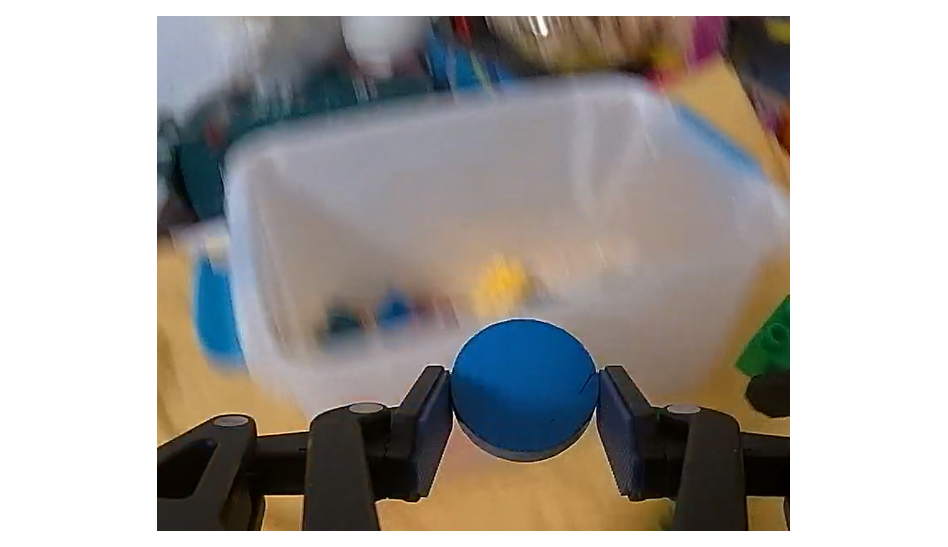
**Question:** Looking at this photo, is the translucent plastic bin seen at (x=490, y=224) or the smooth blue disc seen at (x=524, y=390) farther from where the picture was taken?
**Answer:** The translucent plastic bin.

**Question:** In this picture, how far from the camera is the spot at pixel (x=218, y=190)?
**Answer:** 55 cm.

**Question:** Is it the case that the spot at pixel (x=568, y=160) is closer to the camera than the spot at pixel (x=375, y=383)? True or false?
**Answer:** False.

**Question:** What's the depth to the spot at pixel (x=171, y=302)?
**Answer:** 40 cm.

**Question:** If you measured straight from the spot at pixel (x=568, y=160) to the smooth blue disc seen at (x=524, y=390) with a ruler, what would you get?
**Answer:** 28 cm.

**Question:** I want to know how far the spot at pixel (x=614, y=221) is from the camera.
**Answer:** 44 cm.

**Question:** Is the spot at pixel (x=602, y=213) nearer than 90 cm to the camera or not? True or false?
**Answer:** True.

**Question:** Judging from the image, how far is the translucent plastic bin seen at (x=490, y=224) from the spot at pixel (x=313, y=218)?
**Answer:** 12 cm.

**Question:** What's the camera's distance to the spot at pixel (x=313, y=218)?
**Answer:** 36 cm.

